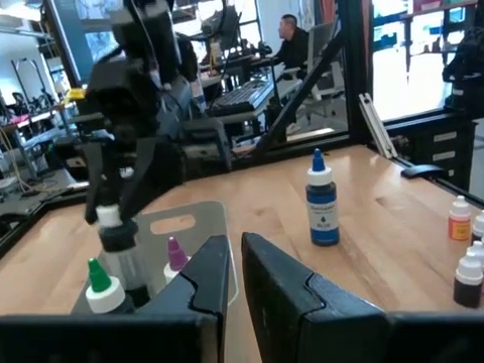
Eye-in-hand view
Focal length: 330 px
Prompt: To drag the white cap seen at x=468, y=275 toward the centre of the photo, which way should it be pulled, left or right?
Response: left

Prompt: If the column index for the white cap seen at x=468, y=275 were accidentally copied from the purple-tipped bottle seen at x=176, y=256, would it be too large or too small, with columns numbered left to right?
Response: too small

